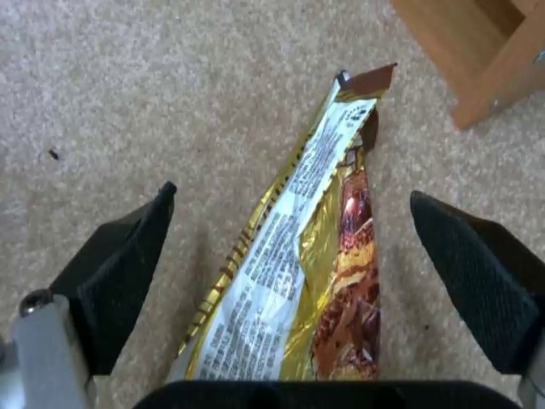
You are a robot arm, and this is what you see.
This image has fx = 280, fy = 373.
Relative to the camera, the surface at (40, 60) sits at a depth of 6.8 inches.
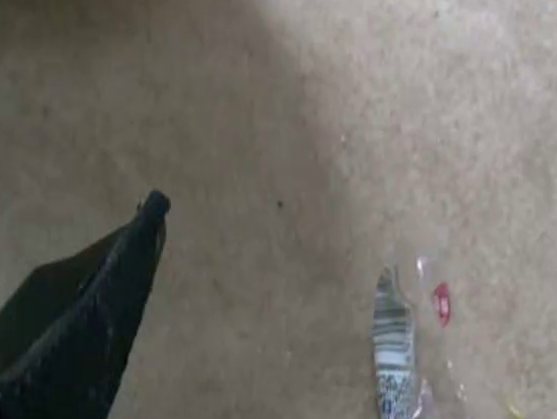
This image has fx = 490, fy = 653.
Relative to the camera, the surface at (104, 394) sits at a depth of 3.8 inches.
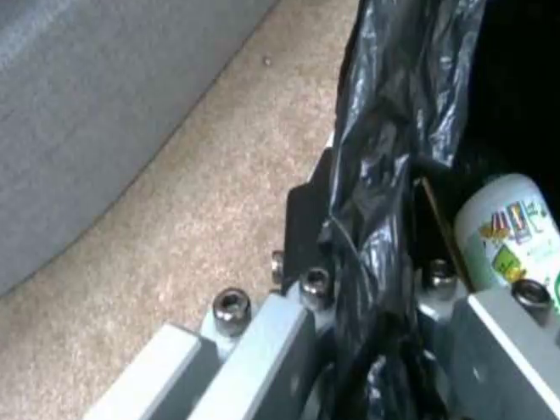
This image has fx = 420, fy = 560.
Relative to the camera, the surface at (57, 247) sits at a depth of 16.7 inches.
